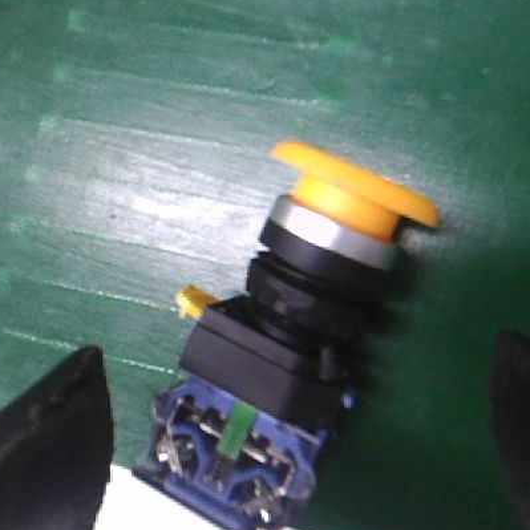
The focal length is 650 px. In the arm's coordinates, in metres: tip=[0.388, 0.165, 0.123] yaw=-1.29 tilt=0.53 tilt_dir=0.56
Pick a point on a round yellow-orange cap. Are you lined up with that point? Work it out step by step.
Round yellow-orange cap: at (338, 187)
Where the gripper would land: (318, 384)
Offset right in the image ≈ 0.005 m
Offset up in the image ≈ 0.039 m
Image right, in the arm's axes = (cos(yaw), sin(yaw)) = (cos(-1.29), sin(-1.29)) = (0.277, -0.961)
Image up, in the arm's axes = (-sin(yaw), cos(yaw)) = (0.961, 0.277)
Move = offset right × image right + offset up × image up = 0.005 × (0.277, -0.961) + 0.039 × (0.961, 0.277) = (0.039, 0.006) m
Goal = tip + move = (0.388, 0.165) + (0.039, 0.006) = (0.427, 0.171) m
Length of the move = √(0.039² + 0.006²) = 0.039 m
Lined up (within 0.02 m)? 0.039 ≥ 0.02, so no
